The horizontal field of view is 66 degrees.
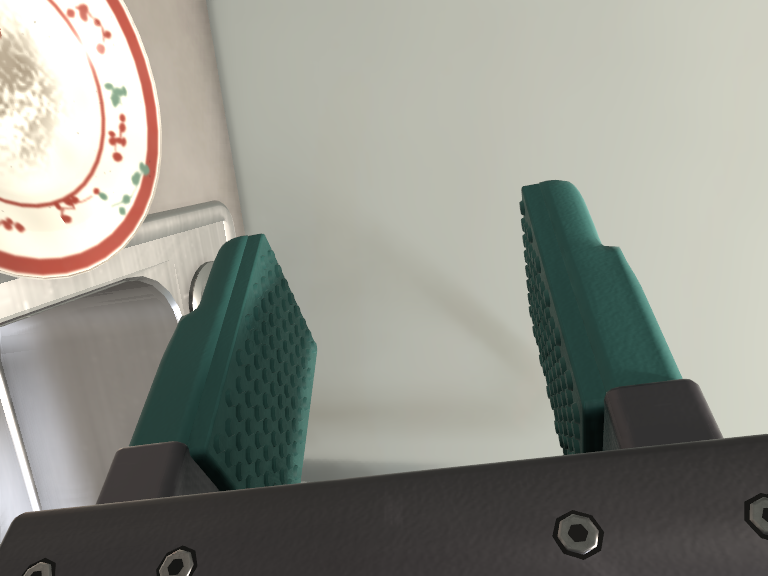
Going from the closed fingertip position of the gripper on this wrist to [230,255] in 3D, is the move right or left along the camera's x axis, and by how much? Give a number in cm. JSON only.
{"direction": "left", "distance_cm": 3.6}

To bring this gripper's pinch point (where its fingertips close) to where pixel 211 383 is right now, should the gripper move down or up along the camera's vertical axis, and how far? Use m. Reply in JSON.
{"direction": "down", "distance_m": 0.018}

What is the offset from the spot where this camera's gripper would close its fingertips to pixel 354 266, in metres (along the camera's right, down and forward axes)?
(-0.031, -0.017, 0.394)

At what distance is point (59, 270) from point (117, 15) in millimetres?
167

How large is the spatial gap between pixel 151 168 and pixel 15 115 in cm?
9.0

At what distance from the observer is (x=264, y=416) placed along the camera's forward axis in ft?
0.354

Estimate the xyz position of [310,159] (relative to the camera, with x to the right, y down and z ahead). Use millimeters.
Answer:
(-64, -111, 511)

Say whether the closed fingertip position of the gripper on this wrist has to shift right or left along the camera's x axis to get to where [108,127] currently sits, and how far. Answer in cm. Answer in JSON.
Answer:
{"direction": "left", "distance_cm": 17.5}

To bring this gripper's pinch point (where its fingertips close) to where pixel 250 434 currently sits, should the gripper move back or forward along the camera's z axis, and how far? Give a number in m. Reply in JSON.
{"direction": "back", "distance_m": 0.031}

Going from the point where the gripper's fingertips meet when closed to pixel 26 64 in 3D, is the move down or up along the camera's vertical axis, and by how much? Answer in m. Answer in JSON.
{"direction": "up", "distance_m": 0.116}

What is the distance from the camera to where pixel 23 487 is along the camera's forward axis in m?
0.501

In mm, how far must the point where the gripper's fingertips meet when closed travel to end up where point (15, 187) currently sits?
265

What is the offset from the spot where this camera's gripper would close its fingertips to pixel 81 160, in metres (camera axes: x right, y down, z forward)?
(-0.183, -0.073, 0.216)

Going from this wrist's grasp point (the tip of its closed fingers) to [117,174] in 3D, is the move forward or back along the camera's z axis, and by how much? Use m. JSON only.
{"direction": "forward", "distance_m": 0.232}

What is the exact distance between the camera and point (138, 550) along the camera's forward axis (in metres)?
0.068

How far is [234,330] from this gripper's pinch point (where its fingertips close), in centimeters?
4.3

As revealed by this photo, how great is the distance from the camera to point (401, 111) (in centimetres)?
48.0

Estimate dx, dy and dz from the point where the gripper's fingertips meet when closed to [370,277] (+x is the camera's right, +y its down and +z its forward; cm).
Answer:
(-1.7, -0.7, 39.3)

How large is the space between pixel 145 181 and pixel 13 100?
0.089 meters

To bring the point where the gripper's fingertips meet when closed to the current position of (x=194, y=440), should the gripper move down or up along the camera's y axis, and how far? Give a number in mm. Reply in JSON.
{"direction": "down", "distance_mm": 25}
